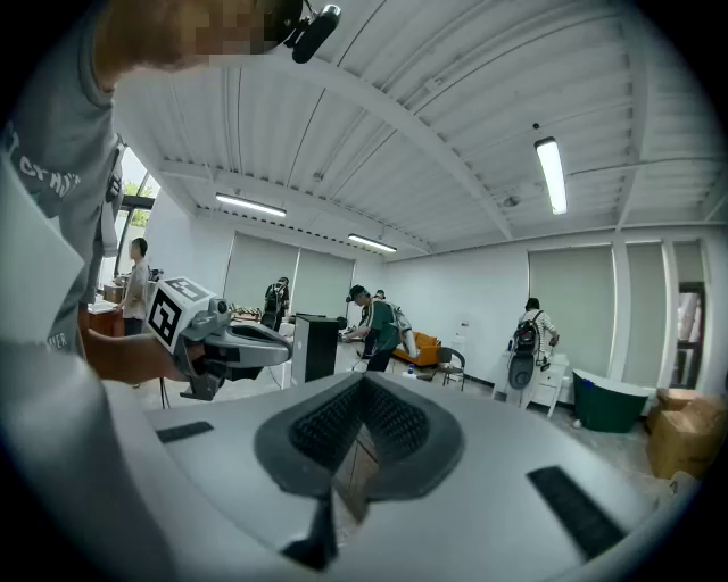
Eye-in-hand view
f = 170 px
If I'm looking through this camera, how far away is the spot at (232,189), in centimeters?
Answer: 229.1 centimeters.
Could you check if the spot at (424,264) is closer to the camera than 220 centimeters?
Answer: No.
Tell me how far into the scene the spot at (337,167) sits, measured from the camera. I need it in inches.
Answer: 72.6 inches.
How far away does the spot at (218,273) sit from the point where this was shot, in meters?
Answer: 3.477 meters.
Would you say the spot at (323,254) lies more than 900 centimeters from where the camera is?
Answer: No.
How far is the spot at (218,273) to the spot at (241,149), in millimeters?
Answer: 3205 millimeters.
